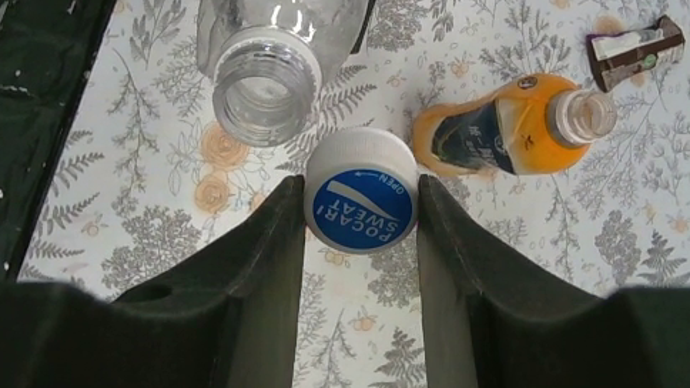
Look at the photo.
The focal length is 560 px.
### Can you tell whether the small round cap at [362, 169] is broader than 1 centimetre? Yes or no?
yes

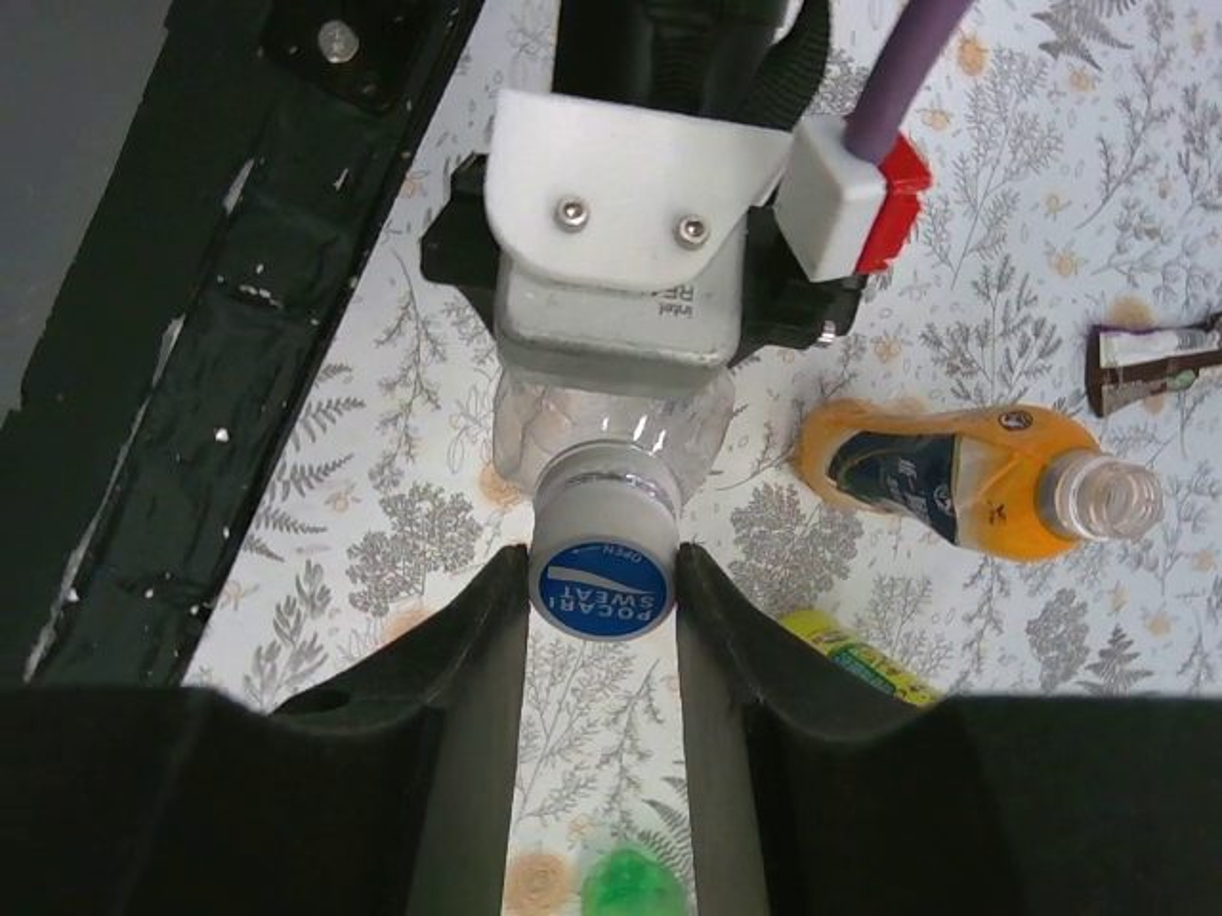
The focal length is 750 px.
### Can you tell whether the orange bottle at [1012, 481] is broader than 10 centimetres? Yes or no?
no

